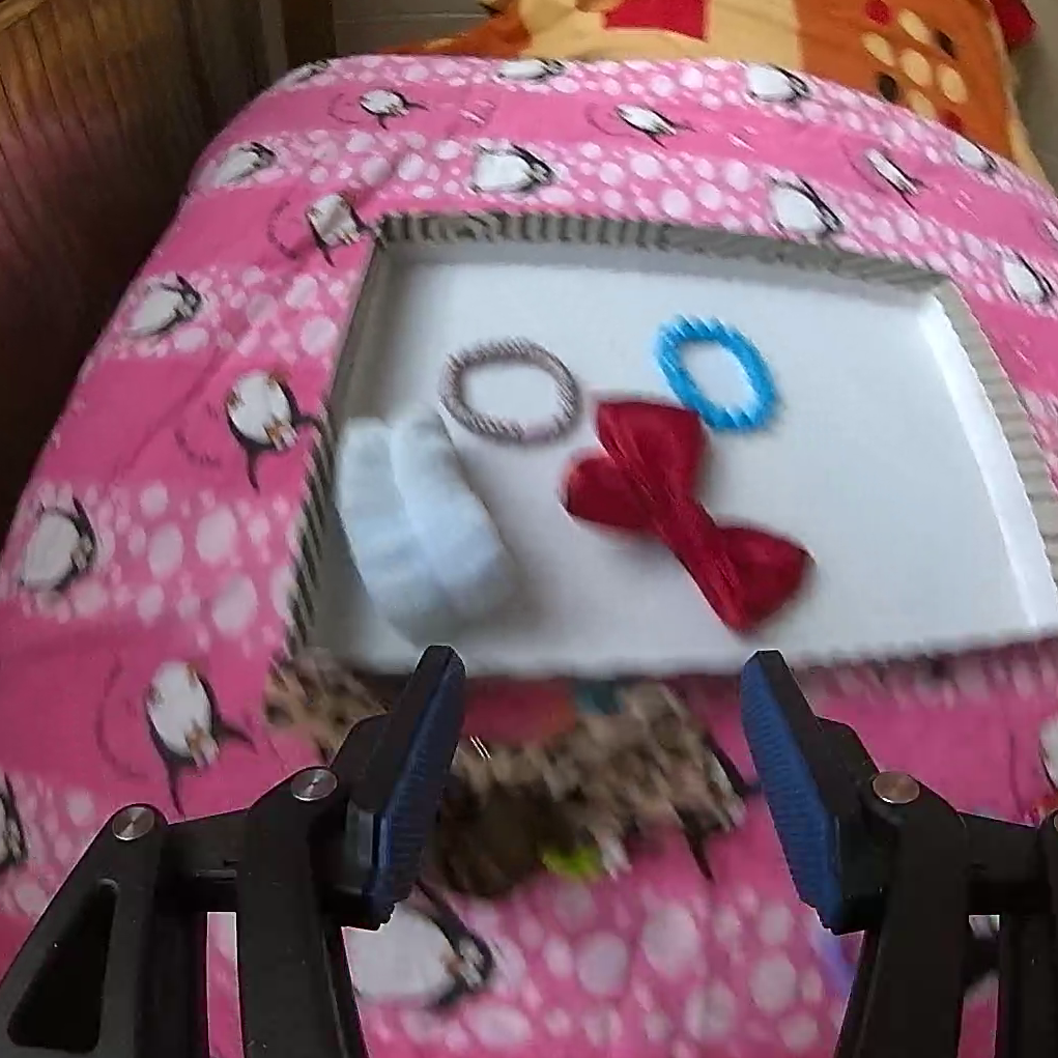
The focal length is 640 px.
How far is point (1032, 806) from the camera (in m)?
0.218
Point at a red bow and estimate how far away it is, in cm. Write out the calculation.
Position in the image: (687, 509)
Endpoints: (598, 439), (802, 585)
Apparent size = √((802 - 598)² + (585 - 439)²) = 251 px
Physical size ≈ 10.1 cm
Depth = focal length × physical size / apparent size = 640 × 10.1 / 251 = 25.8 cm
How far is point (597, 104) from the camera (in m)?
0.400
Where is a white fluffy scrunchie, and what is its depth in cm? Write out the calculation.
Position in the image: (418, 519)
Endpoints: (350, 557), (474, 493)
Apparent size = √((474 - 350)² + (557 - 493)²) = 140 px
Physical size ≈ 4.8 cm
Depth = focal length × physical size / apparent size = 640 × 4.8 / 140 = 21.9 cm
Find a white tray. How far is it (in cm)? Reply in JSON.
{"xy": [941, 498], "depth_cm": 29.0}
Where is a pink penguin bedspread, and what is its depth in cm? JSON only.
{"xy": [122, 561], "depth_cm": 21.7}
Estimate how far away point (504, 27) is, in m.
0.479
